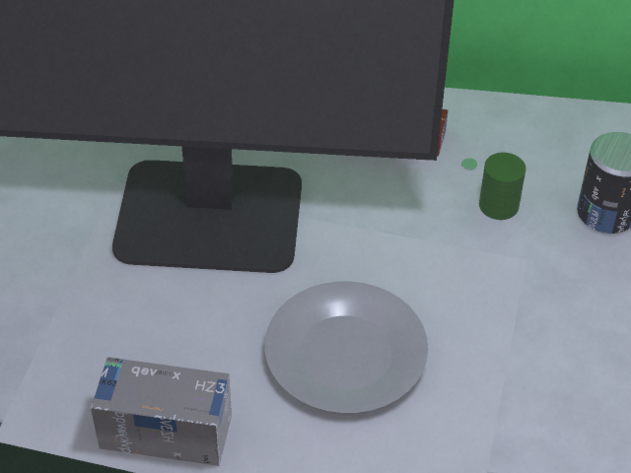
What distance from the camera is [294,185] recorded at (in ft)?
5.510

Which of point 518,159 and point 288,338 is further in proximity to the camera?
point 518,159

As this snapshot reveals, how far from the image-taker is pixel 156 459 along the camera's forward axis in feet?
4.683

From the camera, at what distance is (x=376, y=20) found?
139.9 cm

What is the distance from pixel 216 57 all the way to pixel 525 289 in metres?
0.459

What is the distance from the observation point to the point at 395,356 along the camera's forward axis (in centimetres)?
151.2

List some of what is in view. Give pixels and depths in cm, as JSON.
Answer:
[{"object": "plate", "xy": [346, 347], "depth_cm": 152.2}, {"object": "box", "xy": [162, 411], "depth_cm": 137.4}]

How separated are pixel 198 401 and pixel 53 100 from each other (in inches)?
15.50

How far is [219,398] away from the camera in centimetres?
138.5

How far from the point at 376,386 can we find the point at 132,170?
44.2cm

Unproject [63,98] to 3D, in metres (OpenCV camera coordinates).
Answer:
(-0.285, -0.156, 1.515)

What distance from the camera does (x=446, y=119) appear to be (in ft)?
5.675

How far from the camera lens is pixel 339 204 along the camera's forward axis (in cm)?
167.3

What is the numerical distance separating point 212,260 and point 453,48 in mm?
497

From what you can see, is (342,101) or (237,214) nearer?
(342,101)

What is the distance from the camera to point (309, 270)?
1602 millimetres

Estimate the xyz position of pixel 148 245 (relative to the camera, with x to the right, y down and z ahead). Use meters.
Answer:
(-0.201, 0.011, 1.612)

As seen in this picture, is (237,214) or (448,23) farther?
(237,214)
